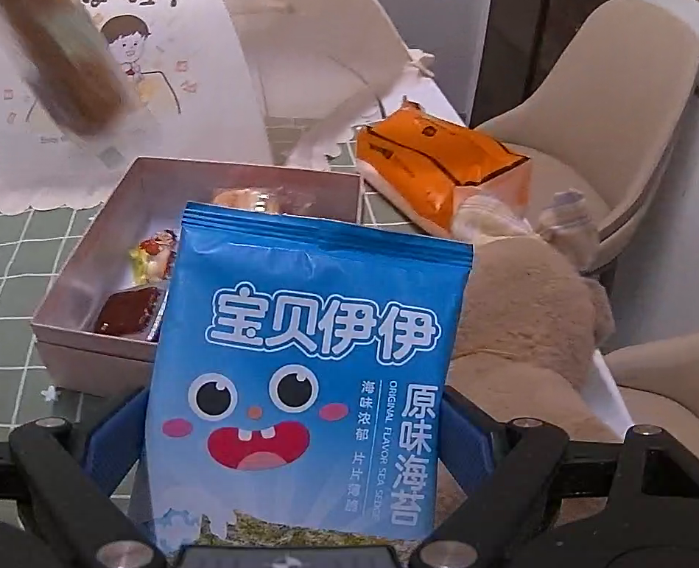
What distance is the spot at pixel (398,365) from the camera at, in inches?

Roughly 4.5 in.

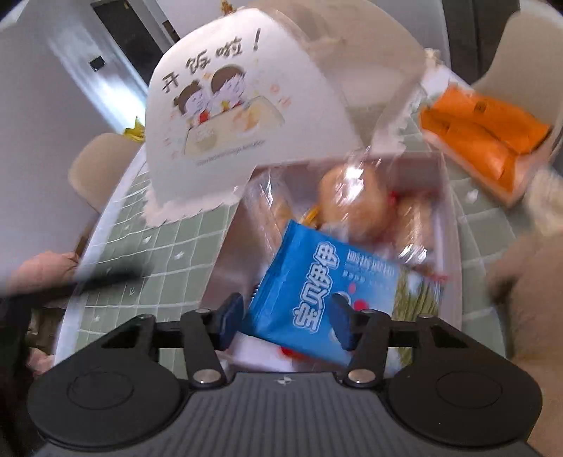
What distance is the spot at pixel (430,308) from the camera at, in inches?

Roughly 6.5 in.

